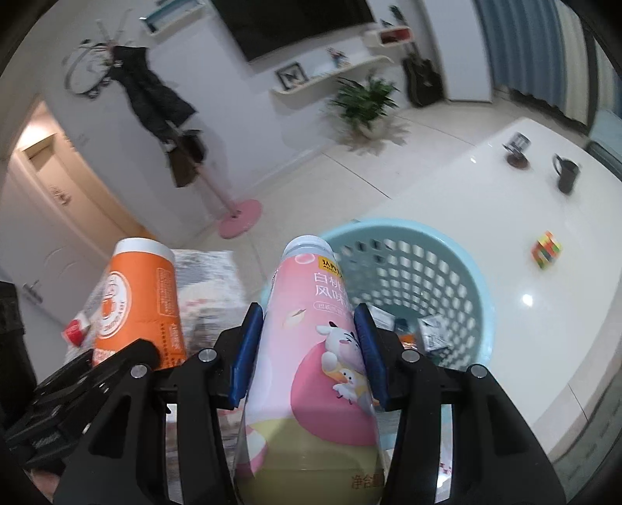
The coat stand seen at (233,222) vs the potted plant seen at (366,105), which is nearer the lens?
a. the coat stand b. the potted plant
-> b. the potted plant
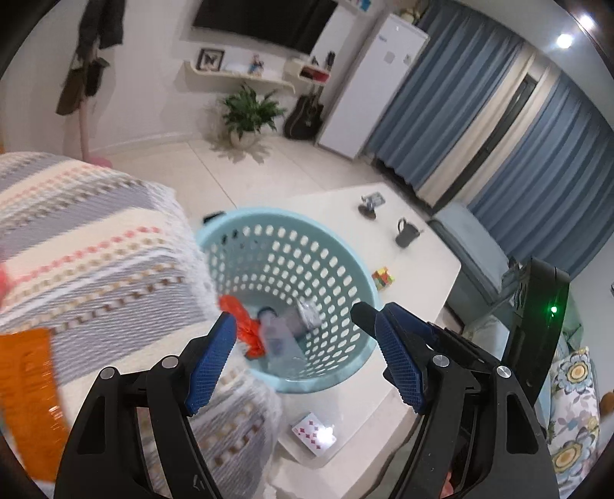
The spot at (391,128) vs the spot at (279,335), which is nearer the lens?
a. the spot at (391,128) b. the spot at (279,335)
-> b. the spot at (279,335)
